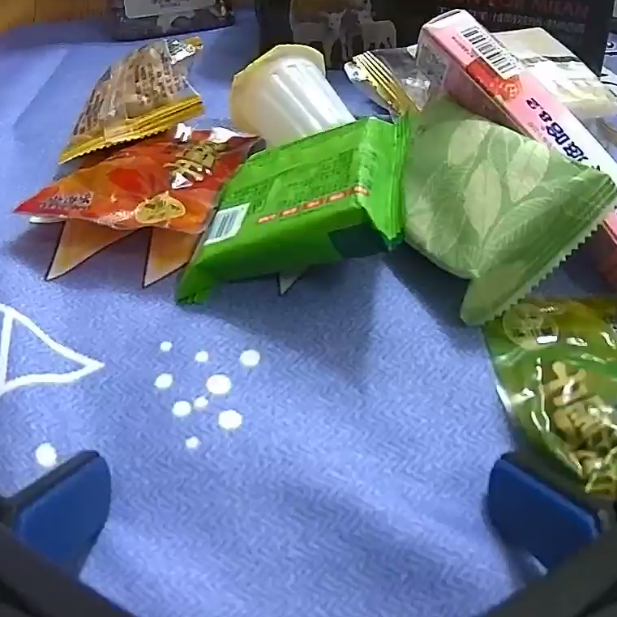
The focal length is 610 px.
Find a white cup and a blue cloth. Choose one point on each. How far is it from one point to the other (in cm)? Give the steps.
White cup: pixel (284, 95), depth ~ 22.4 cm
Blue cloth: pixel (293, 396), depth ~ 16.5 cm
Offset across the image ~ 10.8 cm
Depth offset = 22.4 - 16.5 = 5.9 cm
Total distance = sqrt(offset across the image**2 + depth offset**2) = sqrt(10.8**2 + 5.9**2) = 12.3 cm
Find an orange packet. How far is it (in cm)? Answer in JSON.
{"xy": [139, 189], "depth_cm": 20.6}
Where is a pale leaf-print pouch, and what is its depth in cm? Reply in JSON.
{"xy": [503, 195], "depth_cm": 17.5}
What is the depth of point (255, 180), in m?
0.202
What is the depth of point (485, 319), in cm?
17.6
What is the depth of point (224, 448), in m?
0.153
